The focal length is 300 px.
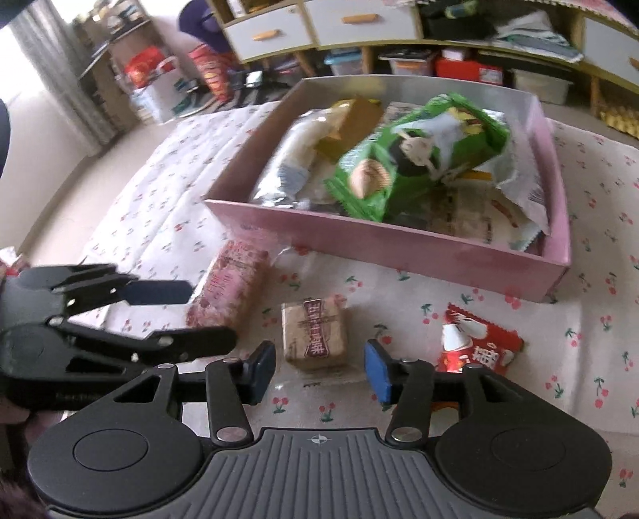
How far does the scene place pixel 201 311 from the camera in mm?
188

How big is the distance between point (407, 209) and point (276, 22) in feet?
3.686

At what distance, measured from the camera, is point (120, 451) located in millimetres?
42

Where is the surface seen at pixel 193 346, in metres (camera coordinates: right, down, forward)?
(-0.065, 0.036, 0.140)

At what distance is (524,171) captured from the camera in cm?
15.3

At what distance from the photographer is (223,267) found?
20.0 cm

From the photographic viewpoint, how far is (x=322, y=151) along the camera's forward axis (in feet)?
0.703

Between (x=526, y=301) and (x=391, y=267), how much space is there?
9.3 centimetres

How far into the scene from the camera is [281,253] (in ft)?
0.729

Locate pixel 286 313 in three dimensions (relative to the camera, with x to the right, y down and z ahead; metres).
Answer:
(-0.020, 0.022, 0.175)

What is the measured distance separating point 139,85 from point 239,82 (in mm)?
737

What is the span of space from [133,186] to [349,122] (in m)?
0.367

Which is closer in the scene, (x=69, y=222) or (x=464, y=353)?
(x=464, y=353)

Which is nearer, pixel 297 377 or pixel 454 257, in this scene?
pixel 454 257

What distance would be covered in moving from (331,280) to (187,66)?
1.826 metres

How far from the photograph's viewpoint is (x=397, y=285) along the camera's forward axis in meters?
0.188

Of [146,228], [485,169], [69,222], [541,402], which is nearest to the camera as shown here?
[541,402]

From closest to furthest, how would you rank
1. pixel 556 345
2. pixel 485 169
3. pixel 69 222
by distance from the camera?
pixel 556 345 < pixel 485 169 < pixel 69 222

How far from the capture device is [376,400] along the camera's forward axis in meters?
0.155

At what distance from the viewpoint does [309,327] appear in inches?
6.53

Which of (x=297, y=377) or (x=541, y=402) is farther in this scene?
(x=297, y=377)

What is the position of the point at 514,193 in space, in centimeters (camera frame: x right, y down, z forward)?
(11.9, -5.0, 14.9)

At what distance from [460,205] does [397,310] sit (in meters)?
0.078
